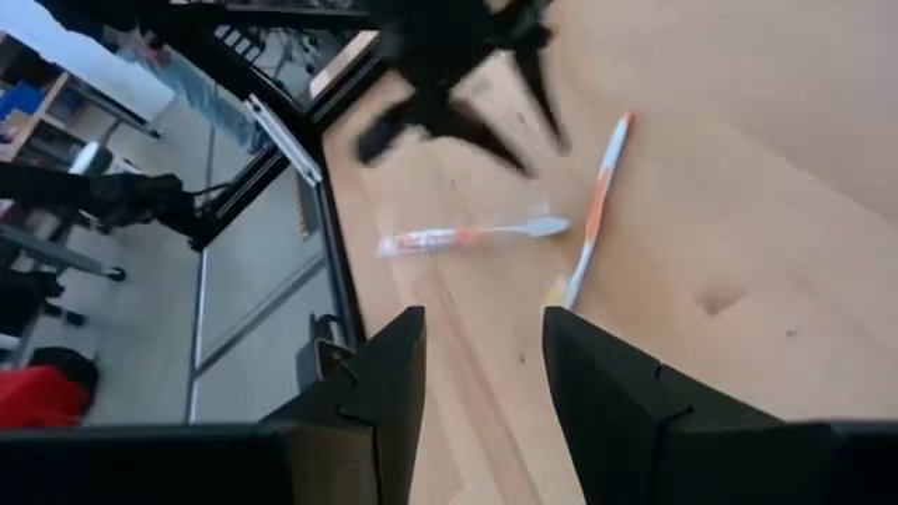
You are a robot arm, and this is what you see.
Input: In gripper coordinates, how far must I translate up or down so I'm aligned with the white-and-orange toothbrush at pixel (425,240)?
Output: 8.9cm down
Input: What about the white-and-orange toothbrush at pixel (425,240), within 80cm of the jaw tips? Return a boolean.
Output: true
